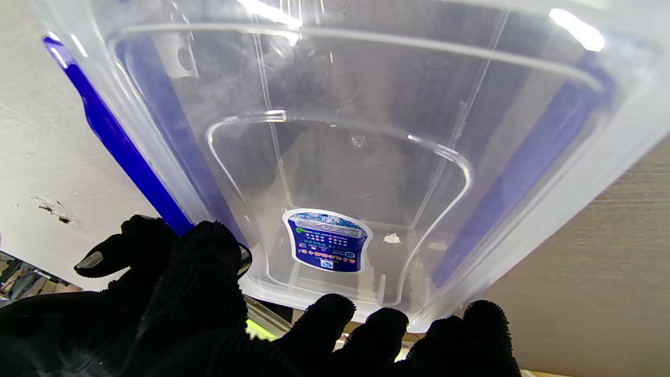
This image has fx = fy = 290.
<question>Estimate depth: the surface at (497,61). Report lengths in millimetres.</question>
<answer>About 95 millimetres.</answer>
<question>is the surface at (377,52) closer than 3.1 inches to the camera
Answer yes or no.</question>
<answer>no</answer>
